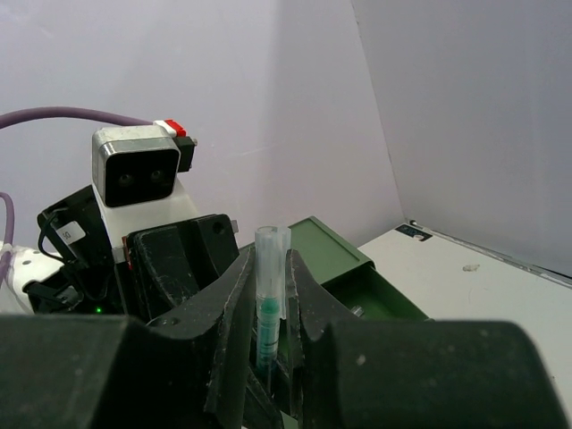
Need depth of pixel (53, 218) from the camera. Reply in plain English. 25.1cm or so.
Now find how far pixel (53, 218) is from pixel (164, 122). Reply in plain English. Close to 11.1cm.
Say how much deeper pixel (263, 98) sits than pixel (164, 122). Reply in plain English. It's 54.5cm deeper.
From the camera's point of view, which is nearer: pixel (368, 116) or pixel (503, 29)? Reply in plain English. Looks like pixel (503, 29).
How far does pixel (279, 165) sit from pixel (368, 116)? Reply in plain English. Roughly 26.1cm.
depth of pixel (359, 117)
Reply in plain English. 86.4cm.
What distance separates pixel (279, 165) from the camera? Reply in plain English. Looks like 82.6cm.
